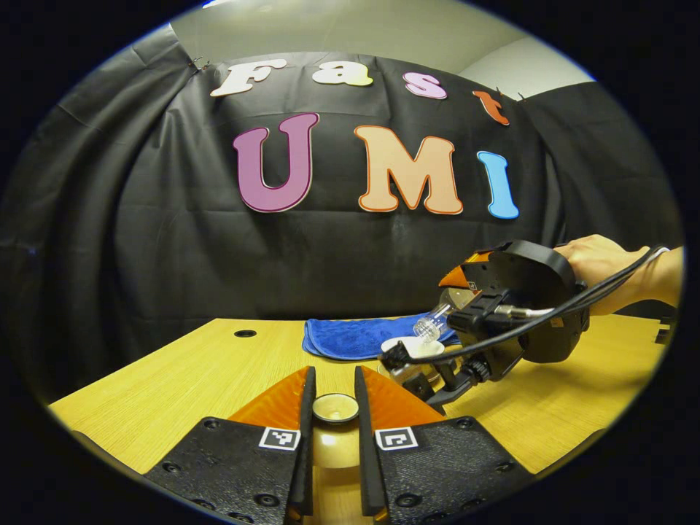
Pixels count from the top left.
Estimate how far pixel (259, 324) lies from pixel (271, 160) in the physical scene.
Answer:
around 51.9 cm
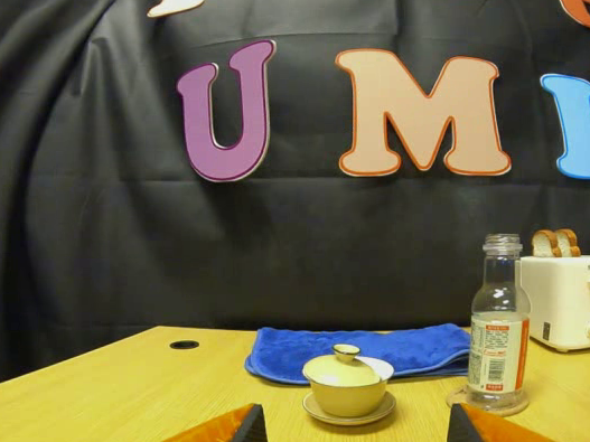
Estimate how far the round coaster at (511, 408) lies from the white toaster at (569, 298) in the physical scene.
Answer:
around 24.5 cm
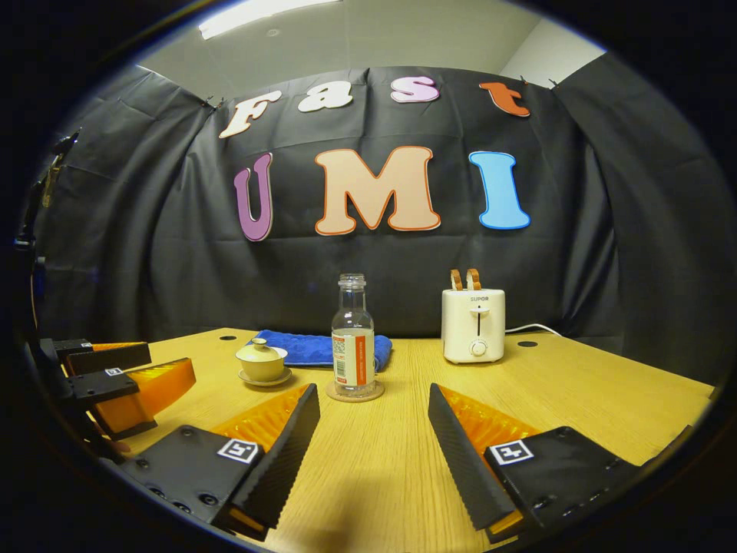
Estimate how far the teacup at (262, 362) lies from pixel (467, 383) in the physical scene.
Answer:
around 32.5 cm
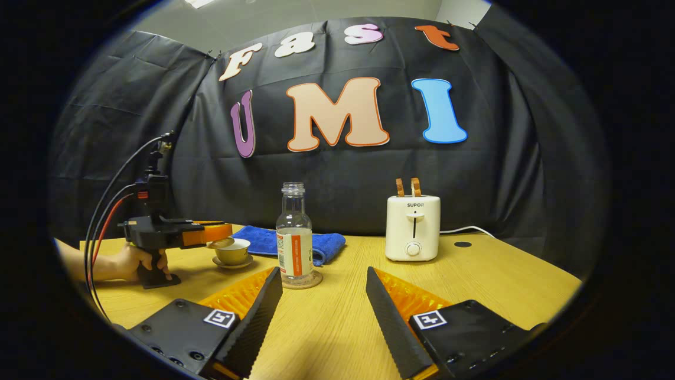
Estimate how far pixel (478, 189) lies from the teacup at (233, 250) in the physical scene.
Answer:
around 72.0 cm
